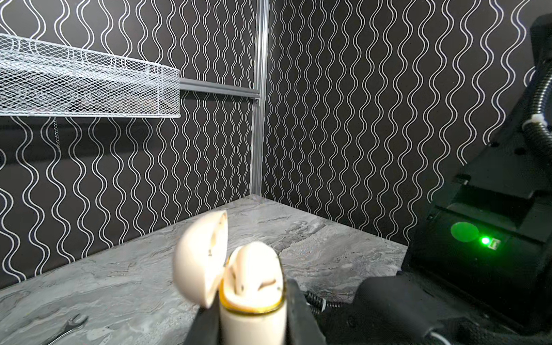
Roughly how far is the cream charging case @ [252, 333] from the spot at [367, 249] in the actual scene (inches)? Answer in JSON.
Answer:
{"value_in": 25.5}
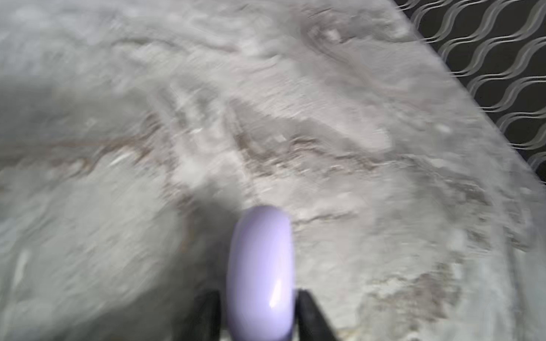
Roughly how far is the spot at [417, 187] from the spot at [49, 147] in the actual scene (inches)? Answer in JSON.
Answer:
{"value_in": 10.0}
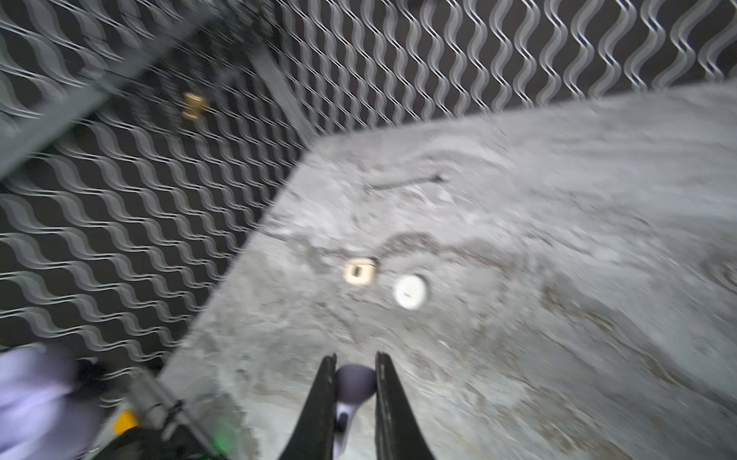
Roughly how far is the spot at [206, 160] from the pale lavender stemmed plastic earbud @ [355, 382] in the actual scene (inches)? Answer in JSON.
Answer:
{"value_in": 27.1}
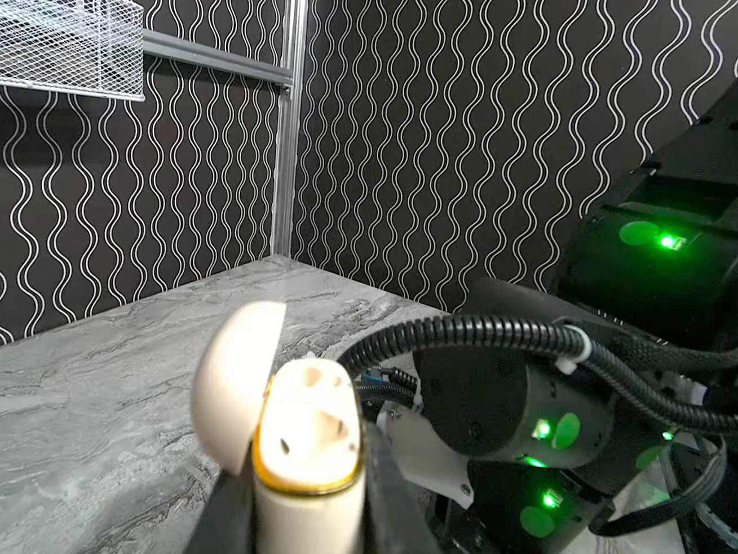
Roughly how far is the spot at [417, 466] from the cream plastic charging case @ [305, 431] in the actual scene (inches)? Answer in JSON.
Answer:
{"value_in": 7.5}
